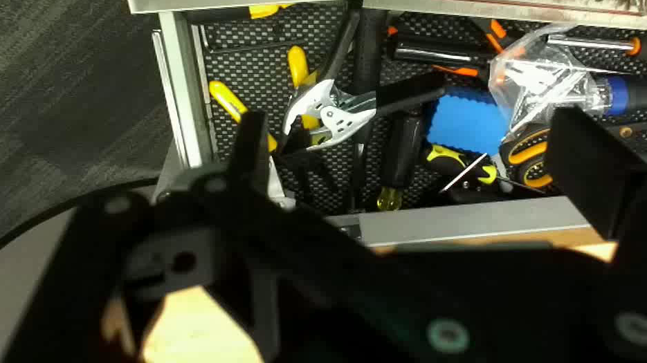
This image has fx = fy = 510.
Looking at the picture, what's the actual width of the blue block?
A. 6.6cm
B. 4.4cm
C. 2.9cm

A. 6.6cm

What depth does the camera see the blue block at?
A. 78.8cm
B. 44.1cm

B. 44.1cm

